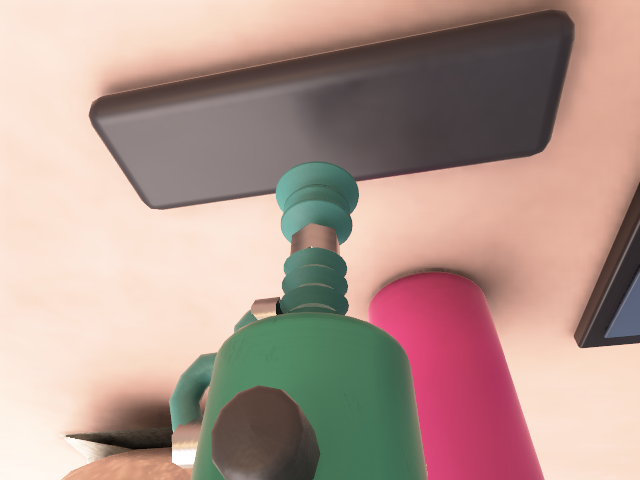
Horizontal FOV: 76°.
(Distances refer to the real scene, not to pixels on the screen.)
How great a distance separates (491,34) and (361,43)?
0.129ft

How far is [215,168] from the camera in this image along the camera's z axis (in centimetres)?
15.3

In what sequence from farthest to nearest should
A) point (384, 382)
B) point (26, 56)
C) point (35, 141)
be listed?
point (35, 141), point (26, 56), point (384, 382)

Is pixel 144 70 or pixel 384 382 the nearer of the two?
pixel 384 382

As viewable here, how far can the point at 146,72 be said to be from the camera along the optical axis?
0.467 ft

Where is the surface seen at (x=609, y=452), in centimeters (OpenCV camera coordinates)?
(29.7, 21.8, 42.3)

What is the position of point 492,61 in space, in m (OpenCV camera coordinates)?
(0.052, -0.053, 0.123)

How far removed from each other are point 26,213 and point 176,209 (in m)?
0.07

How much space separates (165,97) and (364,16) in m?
0.07

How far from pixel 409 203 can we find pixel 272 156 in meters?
0.07

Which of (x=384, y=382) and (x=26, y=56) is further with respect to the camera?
(x=26, y=56)

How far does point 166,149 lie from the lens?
0.15m

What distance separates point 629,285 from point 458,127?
0.14 meters

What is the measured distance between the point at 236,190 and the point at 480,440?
0.436 ft

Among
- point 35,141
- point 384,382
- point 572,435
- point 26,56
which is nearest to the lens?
point 384,382

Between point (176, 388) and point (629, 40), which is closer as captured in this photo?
point (176, 388)

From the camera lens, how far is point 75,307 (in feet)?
0.81

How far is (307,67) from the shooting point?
0.422ft

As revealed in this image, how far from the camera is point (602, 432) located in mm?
383

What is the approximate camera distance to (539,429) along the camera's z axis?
37.9 centimetres

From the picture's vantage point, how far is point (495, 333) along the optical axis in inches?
7.95

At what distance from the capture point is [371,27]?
0.430 feet

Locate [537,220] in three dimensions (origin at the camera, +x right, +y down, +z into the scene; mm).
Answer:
(100, -9, 190)
